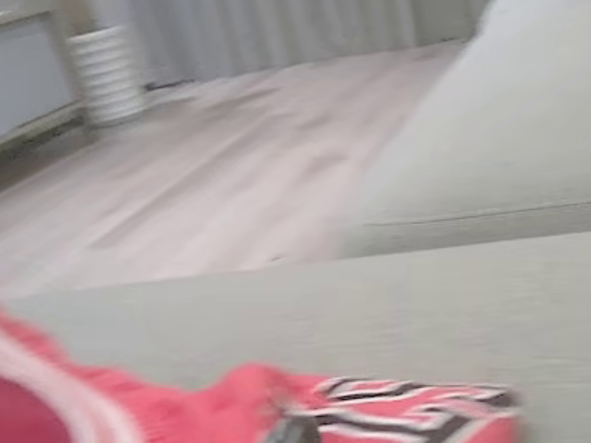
From the lens, the spot at pixel (79,320) is about 0.46 m away.
The vector from the spot at pixel (204,142) to the spot at pixel (153,116) has a length of 0.79 m.
Comparing how far the spot at pixel (276,293) and the spot at pixel (229,60) are from the camera, the nearer is the spot at pixel (276,293).
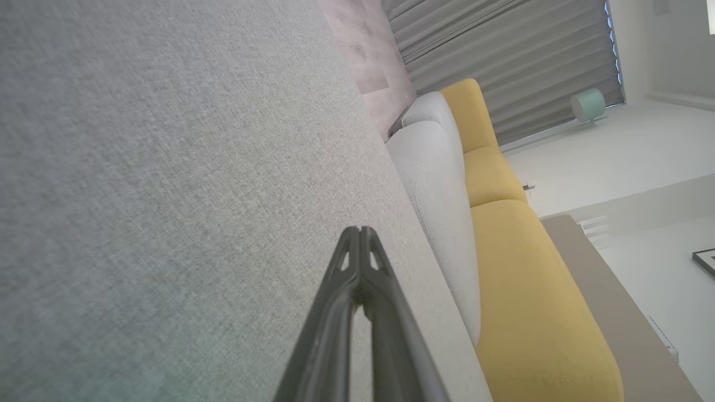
From the lens, the spot at pixel (556,137) is about 2.88 m away.
The vector from the spot at pixel (618,92) to the spot at pixel (132,212) has a length of 4.19 m.
Comparing how far the spot at pixel (553,163) and the spot at pixel (132,212) are from the camera, the nearer is the spot at pixel (132,212).
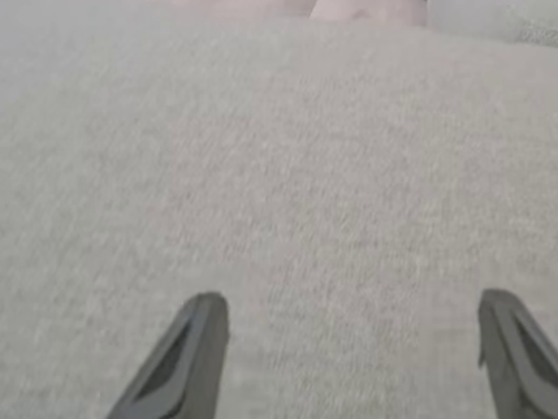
From the lens, the spot at pixel (187,250) is about 0.21 m away.
The vector from the spot at pixel (548,299) to the spot at pixel (79,294) has a length of 0.14 m.
Comparing how far the spot at pixel (281,255) and the spot at pixel (353,56) are from the camera, the nearer is the spot at pixel (281,255).
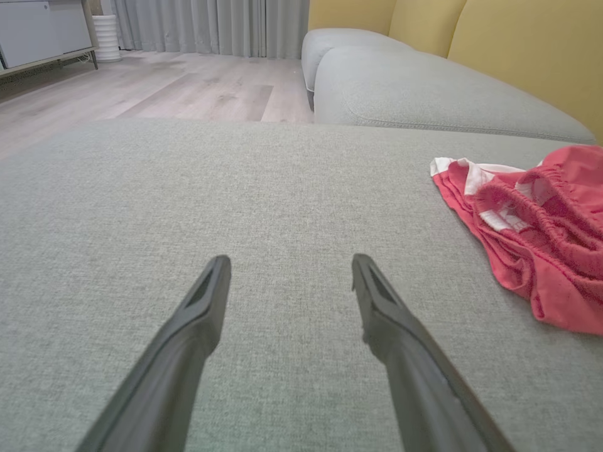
From the lens, the spot at pixel (287,297) is about 0.17 m away.
The vector from the spot at pixel (287,297) to the spot at pixel (116,226) has a length of 0.14 m.
Comparing how far the spot at pixel (48,168) and the spot at pixel (481,61) are from the camera, the nearer is the spot at pixel (48,168).
